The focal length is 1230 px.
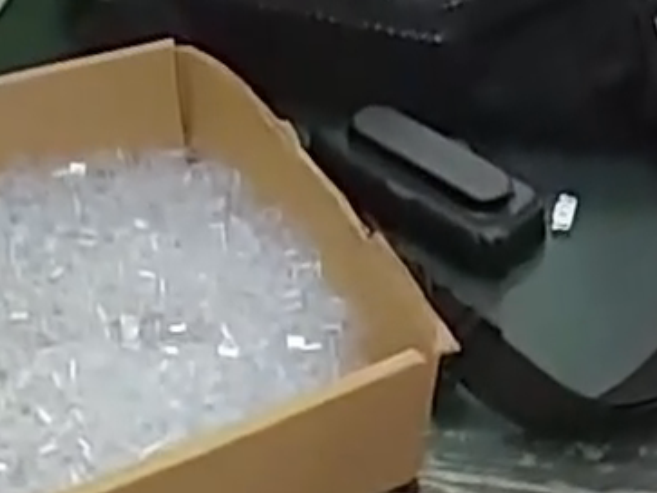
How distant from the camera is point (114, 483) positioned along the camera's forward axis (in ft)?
1.16

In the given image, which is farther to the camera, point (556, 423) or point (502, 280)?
point (502, 280)

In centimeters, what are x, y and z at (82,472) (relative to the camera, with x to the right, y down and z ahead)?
(-7.7, 7.1, 39.6)

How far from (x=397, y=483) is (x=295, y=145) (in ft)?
0.43

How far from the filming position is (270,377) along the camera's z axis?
42.7cm

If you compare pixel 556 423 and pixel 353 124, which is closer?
pixel 556 423

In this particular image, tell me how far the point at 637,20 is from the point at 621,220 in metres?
0.10

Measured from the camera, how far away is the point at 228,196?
1.631 feet

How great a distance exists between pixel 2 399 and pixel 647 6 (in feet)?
1.08

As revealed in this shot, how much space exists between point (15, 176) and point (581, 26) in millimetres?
256

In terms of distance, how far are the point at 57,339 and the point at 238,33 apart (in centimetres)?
17.8

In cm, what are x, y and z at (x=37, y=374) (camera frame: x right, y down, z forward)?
(-9.9, 4.4, 43.4)

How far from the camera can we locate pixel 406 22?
0.56 meters

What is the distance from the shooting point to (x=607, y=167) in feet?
1.81

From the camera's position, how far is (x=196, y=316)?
460 millimetres

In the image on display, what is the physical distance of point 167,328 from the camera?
46.0cm

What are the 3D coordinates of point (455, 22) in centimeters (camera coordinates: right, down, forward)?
(5.7, -10.0, 54.9)

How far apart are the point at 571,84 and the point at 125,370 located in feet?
0.81

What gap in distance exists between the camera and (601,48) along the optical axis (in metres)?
0.56

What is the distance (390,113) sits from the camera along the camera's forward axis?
54.4 centimetres
